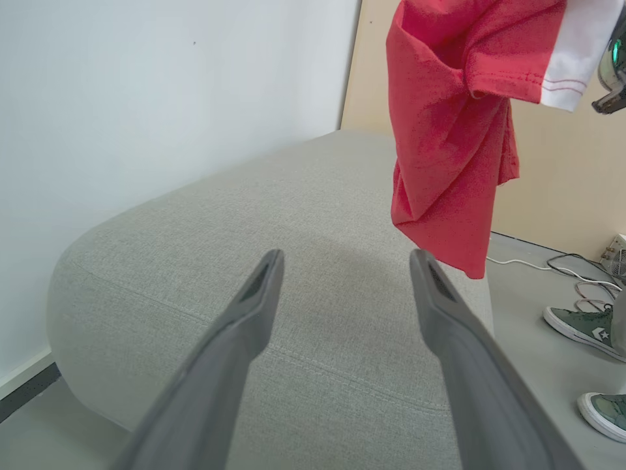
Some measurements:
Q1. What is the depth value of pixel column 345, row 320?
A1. Roughly 12.9 in

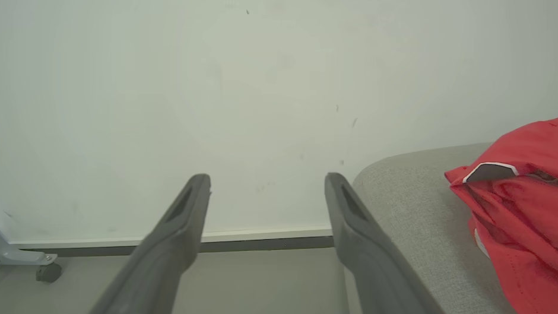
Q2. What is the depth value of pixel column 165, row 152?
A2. Roughly 27.1 in

